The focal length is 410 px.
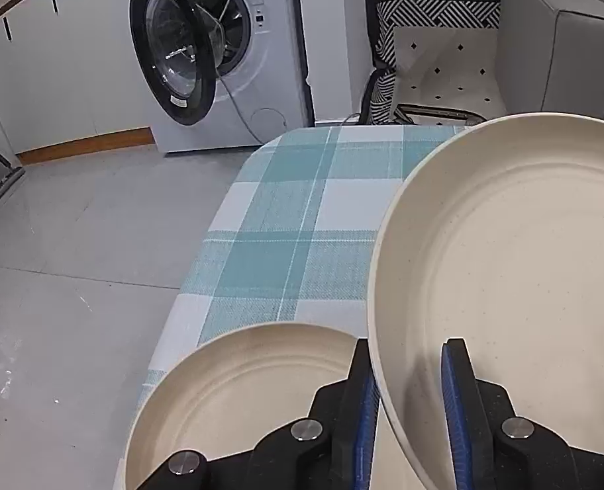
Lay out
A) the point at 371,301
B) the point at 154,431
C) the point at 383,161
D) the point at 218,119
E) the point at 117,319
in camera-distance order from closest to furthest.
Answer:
the point at 371,301 → the point at 154,431 → the point at 383,161 → the point at 117,319 → the point at 218,119

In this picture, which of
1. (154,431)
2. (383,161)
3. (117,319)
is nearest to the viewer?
(154,431)

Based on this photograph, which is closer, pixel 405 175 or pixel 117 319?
pixel 405 175

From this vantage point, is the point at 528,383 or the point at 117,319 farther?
the point at 117,319

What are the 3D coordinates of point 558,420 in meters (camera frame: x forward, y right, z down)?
(0.108, 0.084, 0.061)

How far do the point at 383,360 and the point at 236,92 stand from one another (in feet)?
4.21

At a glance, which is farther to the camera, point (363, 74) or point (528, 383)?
point (363, 74)

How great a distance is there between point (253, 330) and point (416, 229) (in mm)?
159

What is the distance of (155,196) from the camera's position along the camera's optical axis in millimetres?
1348

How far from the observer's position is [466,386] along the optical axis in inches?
3.48

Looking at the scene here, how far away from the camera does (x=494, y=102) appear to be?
140.0 centimetres

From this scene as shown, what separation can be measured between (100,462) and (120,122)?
1.35 m

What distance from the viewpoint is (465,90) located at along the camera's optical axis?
1.52 m

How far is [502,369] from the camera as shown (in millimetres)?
122

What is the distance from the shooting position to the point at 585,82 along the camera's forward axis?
2.431 feet

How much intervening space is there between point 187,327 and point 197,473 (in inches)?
10.19

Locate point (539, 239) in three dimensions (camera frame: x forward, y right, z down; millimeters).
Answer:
(146, 97, -3)

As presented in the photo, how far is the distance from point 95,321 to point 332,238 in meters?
0.90

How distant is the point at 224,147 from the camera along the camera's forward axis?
1.41 m

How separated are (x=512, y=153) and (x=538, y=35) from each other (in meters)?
0.95

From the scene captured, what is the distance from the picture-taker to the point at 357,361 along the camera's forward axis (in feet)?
0.35

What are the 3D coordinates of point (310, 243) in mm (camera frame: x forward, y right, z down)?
(357, 7, -2)

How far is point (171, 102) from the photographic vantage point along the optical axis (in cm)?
119.5
